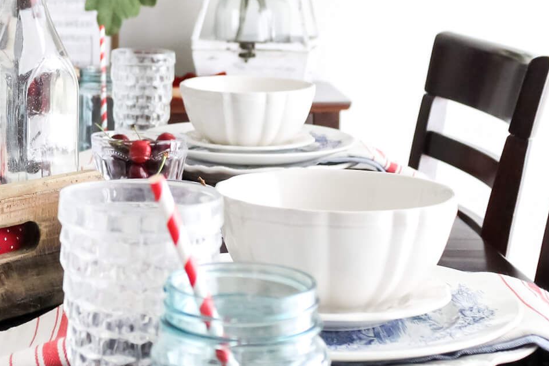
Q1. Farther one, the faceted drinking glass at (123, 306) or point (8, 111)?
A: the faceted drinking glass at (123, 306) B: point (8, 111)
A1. B: point (8, 111)

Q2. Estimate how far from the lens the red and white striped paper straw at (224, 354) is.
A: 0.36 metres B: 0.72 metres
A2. B: 0.72 metres

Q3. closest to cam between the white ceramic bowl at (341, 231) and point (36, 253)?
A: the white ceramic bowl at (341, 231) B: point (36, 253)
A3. A: the white ceramic bowl at (341, 231)

